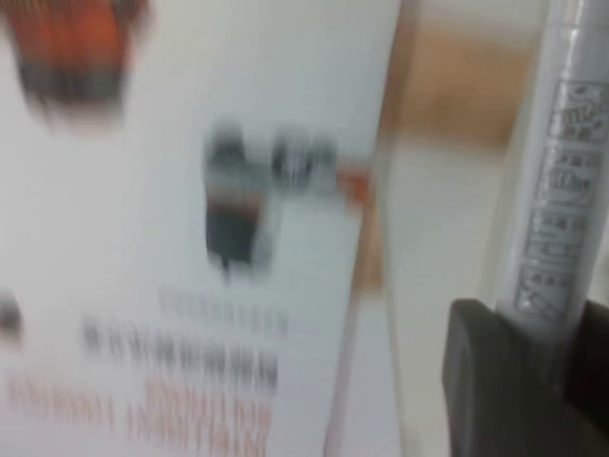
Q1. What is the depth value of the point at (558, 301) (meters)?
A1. 0.111 m

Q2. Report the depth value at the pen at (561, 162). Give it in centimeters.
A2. 11.0 cm

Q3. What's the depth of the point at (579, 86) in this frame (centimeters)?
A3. 10.6 cm

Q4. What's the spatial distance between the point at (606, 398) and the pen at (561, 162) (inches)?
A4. 1.7 in

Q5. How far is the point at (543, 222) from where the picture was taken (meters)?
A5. 0.112 m

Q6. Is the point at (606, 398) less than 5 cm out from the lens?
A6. No

